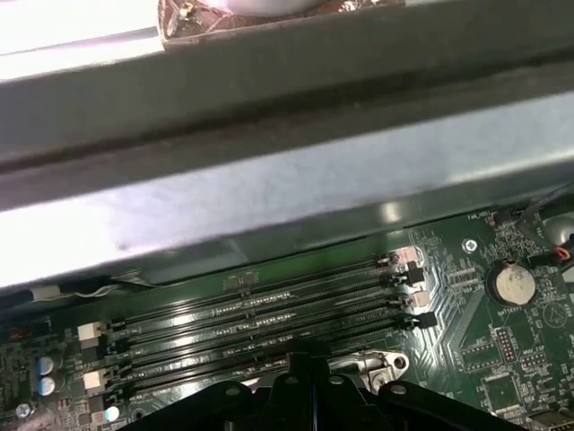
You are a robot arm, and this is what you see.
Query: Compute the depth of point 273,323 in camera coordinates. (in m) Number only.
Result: 0.173
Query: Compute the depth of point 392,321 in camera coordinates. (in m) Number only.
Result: 0.175
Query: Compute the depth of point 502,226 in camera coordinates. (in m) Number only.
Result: 0.188
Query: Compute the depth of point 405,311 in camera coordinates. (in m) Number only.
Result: 0.170
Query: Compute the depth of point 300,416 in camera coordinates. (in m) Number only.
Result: 0.088
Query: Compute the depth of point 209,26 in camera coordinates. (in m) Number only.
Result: 0.221
